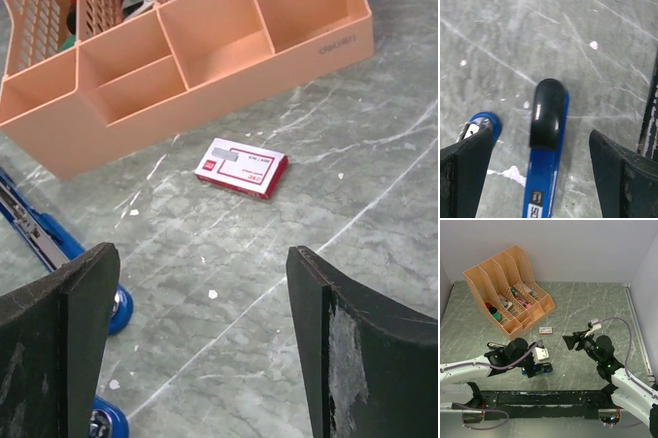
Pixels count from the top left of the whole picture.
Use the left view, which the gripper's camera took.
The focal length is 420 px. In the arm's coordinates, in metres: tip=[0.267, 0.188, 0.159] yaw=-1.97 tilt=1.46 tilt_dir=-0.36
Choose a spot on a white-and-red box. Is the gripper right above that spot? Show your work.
White-and-red box: at (242, 167)
Going straight down, the gripper lands at: (288, 354)
Gap right in the picture ≈ -0.023 m
Gap up in the picture ≈ 0.147 m
Picture right, in the arm's axes = (cos(yaw), sin(yaw)) = (cos(-1.97), sin(-1.97)) = (-0.389, -0.921)
Picture up, in the arm's axes = (-sin(yaw), cos(yaw)) = (0.921, -0.389)
Move = gap right × picture right + gap up × picture up = -0.023 × (-0.389, -0.921) + 0.147 × (0.921, -0.389) = (0.144, -0.036) m
Goal = tip + move = (0.267, 0.188) + (0.144, -0.036) = (0.411, 0.152) m
Length of the move = √(0.144² + (-0.036)²) = 0.148 m
Lined up (within 0.02 m)? 0.148 ≥ 0.02, so no
